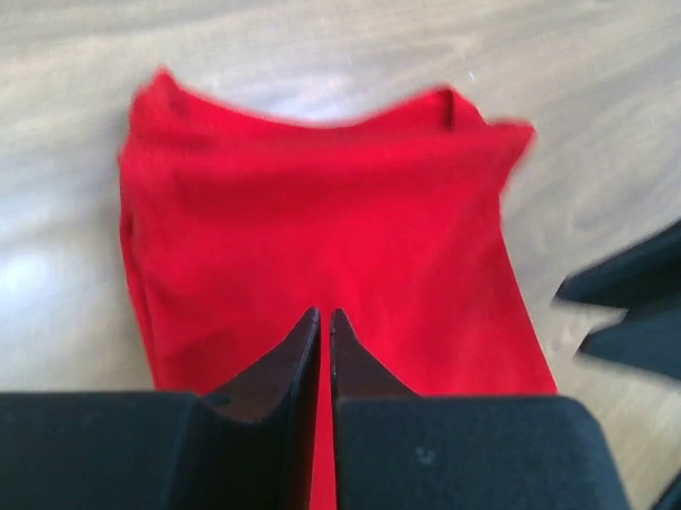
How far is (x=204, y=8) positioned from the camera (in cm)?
19.3

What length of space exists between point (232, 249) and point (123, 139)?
0.063 meters

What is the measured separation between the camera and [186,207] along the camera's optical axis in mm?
168

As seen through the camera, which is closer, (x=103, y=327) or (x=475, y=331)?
(x=103, y=327)

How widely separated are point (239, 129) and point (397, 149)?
2.87 inches

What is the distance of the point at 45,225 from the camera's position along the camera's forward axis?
0.544 feet

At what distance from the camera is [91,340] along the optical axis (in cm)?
17.3

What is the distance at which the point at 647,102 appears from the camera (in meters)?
0.354

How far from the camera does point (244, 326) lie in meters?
0.177

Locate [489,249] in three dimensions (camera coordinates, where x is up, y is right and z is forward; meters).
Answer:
(0.003, 0.086, 0.252)

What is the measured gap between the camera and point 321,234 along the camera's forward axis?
0.645 ft

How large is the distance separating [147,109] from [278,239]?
0.232ft

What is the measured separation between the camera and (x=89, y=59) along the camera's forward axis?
173mm

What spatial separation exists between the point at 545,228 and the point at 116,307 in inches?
10.37

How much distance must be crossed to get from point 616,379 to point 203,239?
0.334m

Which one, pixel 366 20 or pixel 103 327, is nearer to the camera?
pixel 103 327

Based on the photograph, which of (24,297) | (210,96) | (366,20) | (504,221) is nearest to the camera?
(24,297)

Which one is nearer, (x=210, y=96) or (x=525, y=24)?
(x=210, y=96)

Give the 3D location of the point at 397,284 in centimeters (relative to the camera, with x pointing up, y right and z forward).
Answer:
(-1.5, 2.8, 21.8)

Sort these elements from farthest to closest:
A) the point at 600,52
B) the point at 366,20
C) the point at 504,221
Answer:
1. the point at 600,52
2. the point at 504,221
3. the point at 366,20

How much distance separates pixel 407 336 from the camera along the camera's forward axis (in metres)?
0.225

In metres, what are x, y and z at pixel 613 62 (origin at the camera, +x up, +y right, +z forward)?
(0.147, 0.207, 0.331)

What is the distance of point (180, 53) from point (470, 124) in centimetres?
15.1
